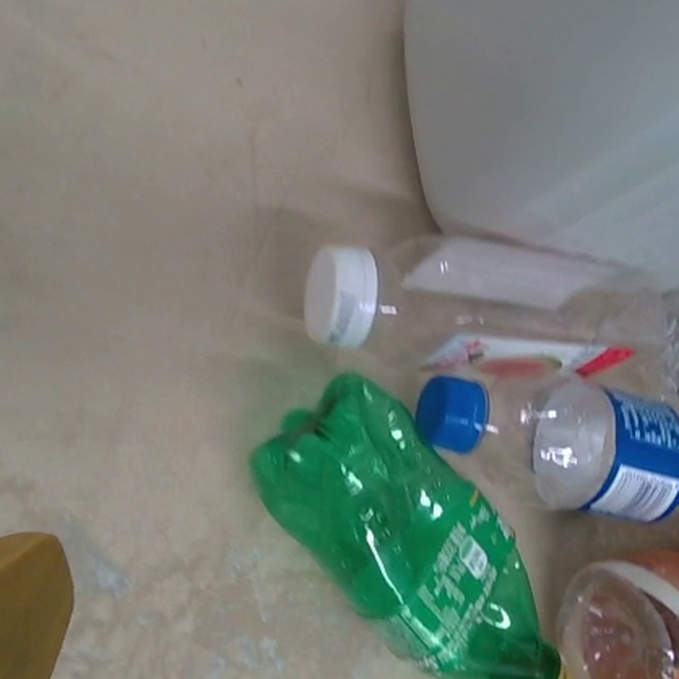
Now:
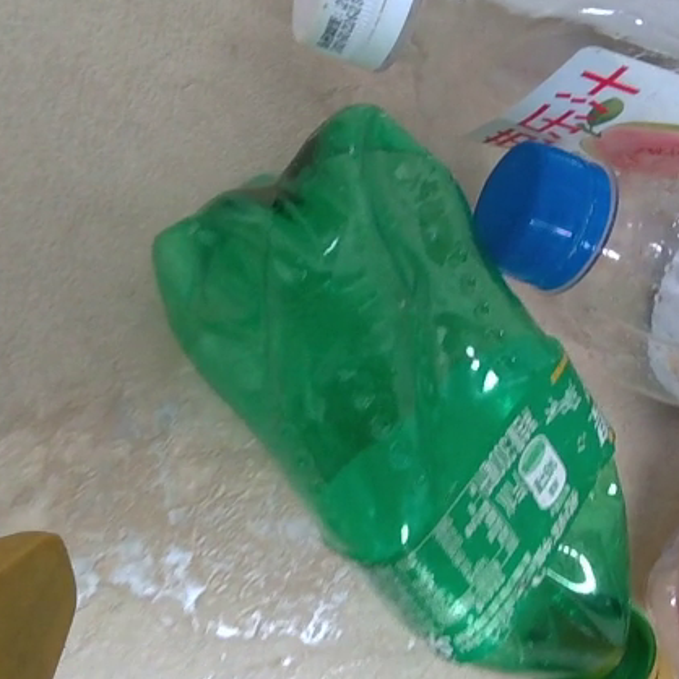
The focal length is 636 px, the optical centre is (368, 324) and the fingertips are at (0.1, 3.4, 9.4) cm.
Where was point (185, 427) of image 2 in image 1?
[265, 561]
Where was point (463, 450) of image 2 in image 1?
[428, 548]
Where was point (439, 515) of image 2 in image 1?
[419, 584]
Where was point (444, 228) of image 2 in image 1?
[402, 432]
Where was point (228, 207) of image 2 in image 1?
[292, 435]
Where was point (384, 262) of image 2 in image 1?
[375, 455]
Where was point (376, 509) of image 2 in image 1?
[385, 584]
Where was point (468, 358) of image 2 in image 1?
[424, 499]
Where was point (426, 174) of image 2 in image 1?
[389, 406]
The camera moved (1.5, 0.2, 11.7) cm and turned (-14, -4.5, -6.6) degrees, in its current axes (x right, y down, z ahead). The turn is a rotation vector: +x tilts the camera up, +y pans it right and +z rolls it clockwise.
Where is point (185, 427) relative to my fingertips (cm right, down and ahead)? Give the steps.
Same point in image 1: (265, 561)
Lens distortion: small
With the camera's turn undone = (265, 561) rotated by (14, 4.5, 6.6) degrees = (304, 385)
Parallax in x = 304 − 185 = 119 px
Pixels from centre = 304 − 368 = -64 px
Depth = (focal length × move right − pixels from centre × move ahead) ÷ parallax = (636 × 1.5 − (-64) × 11.7) ÷ 119 = (954 − (-748.8)) ÷ 119 = 1702.8 ÷ 119 = 14.3 cm
Right of the camera = (x − centre x) × depth ÷ focal length = (185 − 368) × 14.3 ÷ 636 = -4.1 cm
Down from the camera = (y − centre y) × depth ÷ focal length = (427 − 324) × 14.3 ÷ 636 = 2.3 cm
From the fingertips = (right, down, depth) − fingertips = (-4.1, 2.3, 14.3) − (0.1, 3.4, 9.4) = (-4.2, -1.1, 4.9) cm
Would the fingertips close on that exact spot? no
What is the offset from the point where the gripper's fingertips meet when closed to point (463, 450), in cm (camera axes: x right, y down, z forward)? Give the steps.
Same point in image 1: (428, 548)
Lens distortion: small
With the camera's turn undone = (428, 548) rotated by (14, 4.5, 6.6) degrees = (458, 393)
Parallax in y = 393 − 450 = -57 px
Pixels from centre = 393 − 324 = 69 px
Depth = (focal length × move down − pixels from centre × move ahead) ÷ parallax = (636 × 0.2 − 69 × 11.7) ÷ (-57) = (127.2 − 807.3) ÷ (-57) = -680.1 ÷ (-57) = 11.9 cm
Right of the camera = (x − centre x) × depth ÷ focal length = (463 − 368) × 11.9 ÷ 636 = 1.8 cm
Down from the camera = (y − centre y) × depth ÷ focal length = (450 − 324) × 11.9 ÷ 636 = 2.4 cm
From the fingertips = (right, down, depth) − fingertips = (1.8, 2.4, 11.9) − (0.1, 3.4, 9.4) = (1.7, -1.0, 2.5) cm
Would the fingertips close on that exact spot? no
